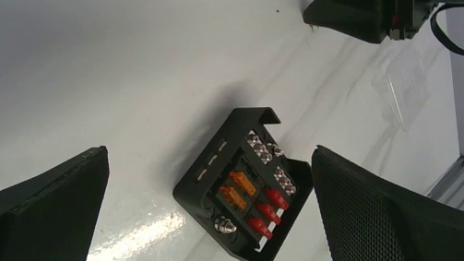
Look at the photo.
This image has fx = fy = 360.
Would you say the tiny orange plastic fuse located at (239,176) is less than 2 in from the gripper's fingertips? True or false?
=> false
